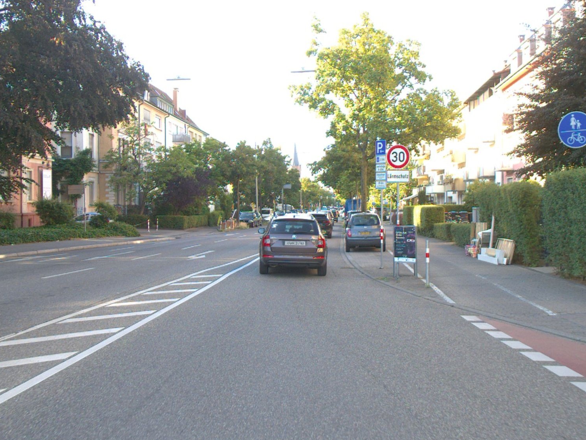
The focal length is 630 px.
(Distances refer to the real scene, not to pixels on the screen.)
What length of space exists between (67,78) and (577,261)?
855 inches

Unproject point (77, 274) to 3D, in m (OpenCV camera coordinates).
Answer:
(-5.65, 1.35, 16.61)

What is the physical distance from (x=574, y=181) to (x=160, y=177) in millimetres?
42037

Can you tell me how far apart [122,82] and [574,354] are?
27.2 metres

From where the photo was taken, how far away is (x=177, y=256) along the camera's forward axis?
2286 cm

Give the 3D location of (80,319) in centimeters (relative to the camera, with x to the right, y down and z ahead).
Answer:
(-307, 136, 918)

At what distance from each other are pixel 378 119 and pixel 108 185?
1271 inches

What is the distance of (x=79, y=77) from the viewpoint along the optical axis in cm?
2471

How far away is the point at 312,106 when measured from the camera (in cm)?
3379

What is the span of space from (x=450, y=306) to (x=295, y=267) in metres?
4.92

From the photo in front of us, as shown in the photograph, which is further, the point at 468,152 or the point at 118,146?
the point at 468,152

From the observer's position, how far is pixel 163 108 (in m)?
75.9

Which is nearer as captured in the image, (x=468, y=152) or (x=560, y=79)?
(x=560, y=79)

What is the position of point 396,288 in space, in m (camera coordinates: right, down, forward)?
(2.30, 1.45, 14.17)

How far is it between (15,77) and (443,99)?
64.3 ft

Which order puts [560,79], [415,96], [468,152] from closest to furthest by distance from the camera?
1. [560,79]
2. [415,96]
3. [468,152]

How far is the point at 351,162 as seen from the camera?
45.1 m

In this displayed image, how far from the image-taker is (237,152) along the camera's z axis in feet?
193

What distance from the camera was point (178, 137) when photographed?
246 feet

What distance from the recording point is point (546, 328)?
29.8ft

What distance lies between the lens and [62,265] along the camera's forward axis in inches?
780

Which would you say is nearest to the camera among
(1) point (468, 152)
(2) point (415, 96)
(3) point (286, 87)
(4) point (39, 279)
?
(4) point (39, 279)

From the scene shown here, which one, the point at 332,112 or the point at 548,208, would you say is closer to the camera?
the point at 548,208
